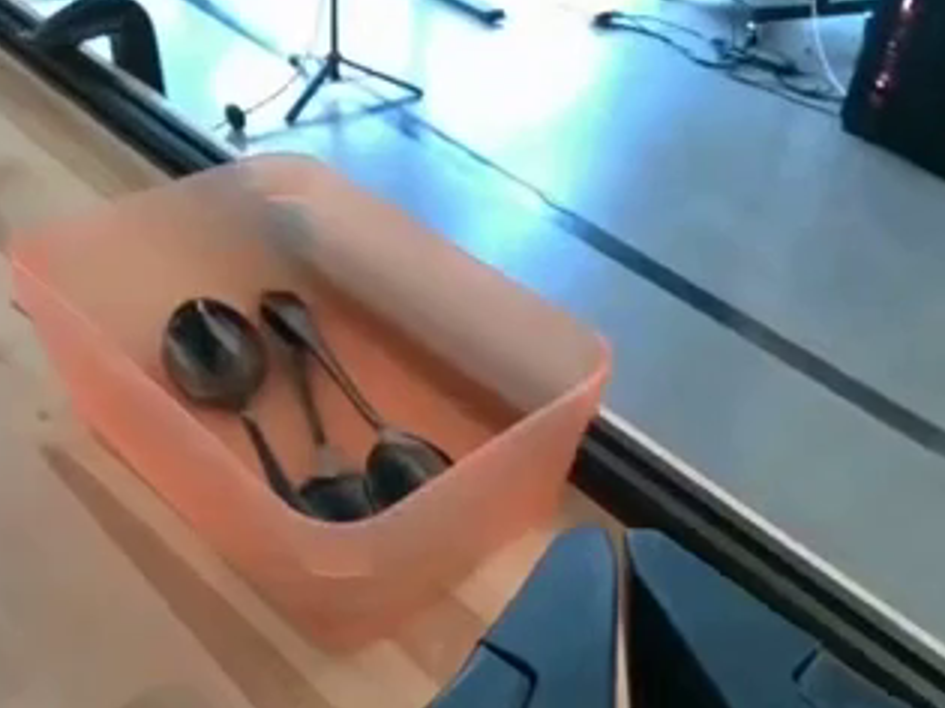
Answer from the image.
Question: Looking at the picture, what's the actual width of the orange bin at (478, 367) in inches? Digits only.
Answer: 5.5

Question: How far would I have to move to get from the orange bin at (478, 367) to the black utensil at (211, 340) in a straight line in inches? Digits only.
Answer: 4.2

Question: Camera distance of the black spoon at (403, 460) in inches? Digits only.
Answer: 13.6

